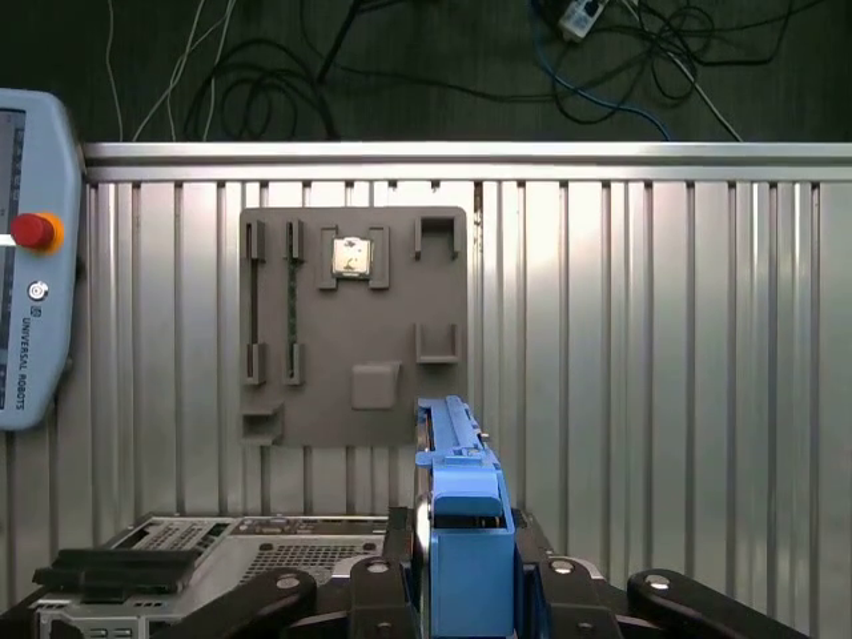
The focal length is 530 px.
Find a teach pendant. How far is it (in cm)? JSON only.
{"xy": [33, 265], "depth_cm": 45.0}
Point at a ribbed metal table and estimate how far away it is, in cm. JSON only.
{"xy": [664, 345], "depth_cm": 49.3}
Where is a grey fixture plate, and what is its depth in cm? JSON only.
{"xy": [353, 326], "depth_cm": 48.1}
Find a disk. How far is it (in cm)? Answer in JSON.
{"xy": [459, 522], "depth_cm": 13.3}
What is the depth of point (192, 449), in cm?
49.2
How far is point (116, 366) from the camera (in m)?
0.489
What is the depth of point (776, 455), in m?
0.493
